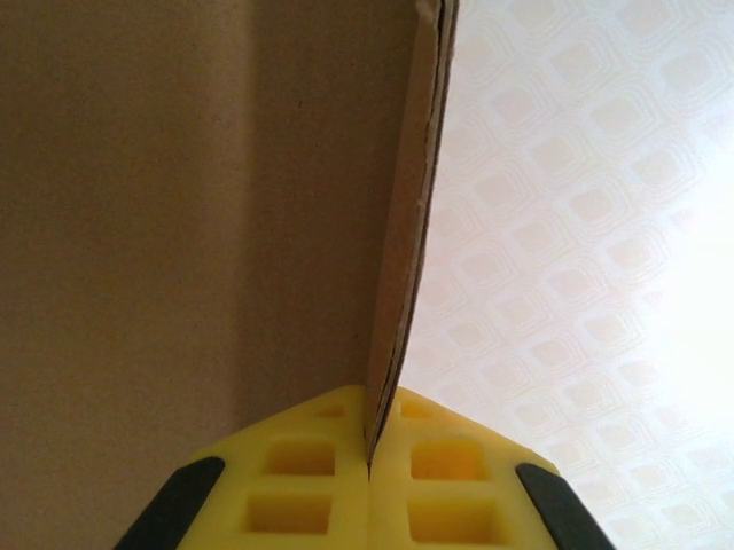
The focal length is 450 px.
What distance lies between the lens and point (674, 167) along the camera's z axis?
31.5 centimetres

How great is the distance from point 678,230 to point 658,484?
0.23 m

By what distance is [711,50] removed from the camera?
0.29 m

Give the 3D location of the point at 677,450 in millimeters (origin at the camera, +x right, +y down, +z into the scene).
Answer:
(265, 151, 377)

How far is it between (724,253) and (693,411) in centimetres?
13.4

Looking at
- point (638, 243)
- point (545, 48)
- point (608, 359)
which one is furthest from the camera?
point (608, 359)

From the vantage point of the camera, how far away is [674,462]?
1.250ft

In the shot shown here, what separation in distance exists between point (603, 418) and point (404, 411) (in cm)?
37.9

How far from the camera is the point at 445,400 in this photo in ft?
1.39

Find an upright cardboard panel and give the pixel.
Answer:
(172, 229)

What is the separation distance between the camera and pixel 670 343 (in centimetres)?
35.2

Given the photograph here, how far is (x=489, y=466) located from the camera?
0.07m

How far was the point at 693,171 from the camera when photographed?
1.028 ft

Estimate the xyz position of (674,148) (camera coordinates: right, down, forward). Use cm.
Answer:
(21.7, -8.8, 31.2)

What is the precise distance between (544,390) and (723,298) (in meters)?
0.15

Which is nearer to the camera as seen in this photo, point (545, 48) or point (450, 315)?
point (545, 48)

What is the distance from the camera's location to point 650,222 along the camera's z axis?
330mm
